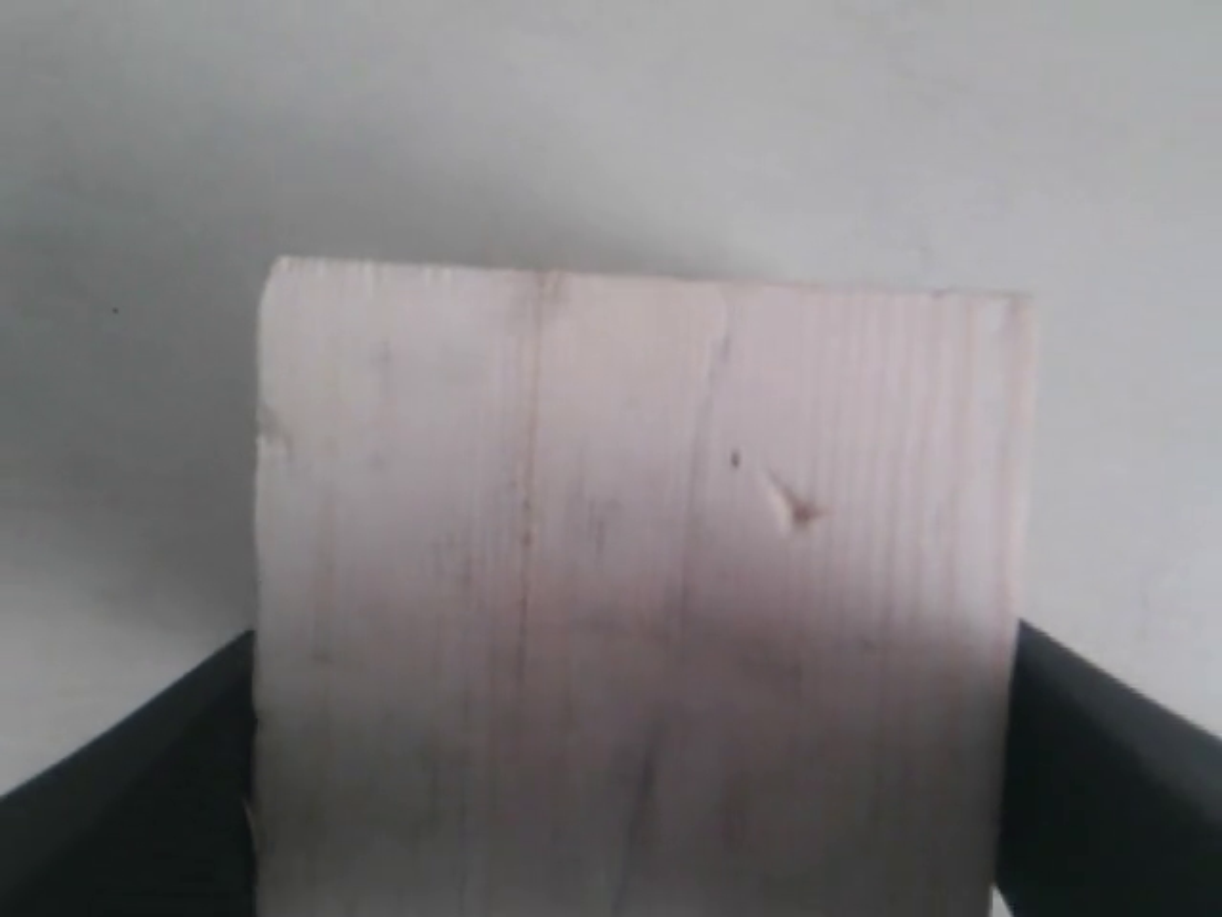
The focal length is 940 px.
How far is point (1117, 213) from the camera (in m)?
0.17
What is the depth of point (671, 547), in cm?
9.5
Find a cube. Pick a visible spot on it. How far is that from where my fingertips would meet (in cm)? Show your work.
Where the fingertips would meet: pixel (620, 687), depth ≈ 12.0 cm
Cube: pixel (640, 595), depth ≈ 9.5 cm
Ahead = object depth - fingertip depth = 9.5 - 12.0 = -2.5 cm
Right of the fingertips ≈ 0.2 cm
Down from the fingertips ≈ -1.6 cm
Distance = √(ahead² + right² + down²) = √((-2.5)² + 0.2² + (-1.6)²) = 3.0 cm
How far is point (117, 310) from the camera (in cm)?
17.6
